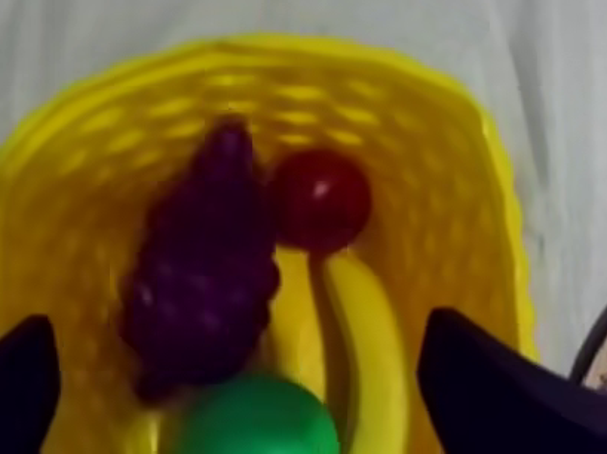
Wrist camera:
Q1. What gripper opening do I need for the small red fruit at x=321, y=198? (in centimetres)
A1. 4.6 centimetres

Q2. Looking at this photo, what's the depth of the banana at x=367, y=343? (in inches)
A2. 10.1 inches

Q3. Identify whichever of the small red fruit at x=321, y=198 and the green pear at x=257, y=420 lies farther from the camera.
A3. The small red fruit

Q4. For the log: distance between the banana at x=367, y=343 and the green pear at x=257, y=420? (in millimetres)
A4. 65 millimetres

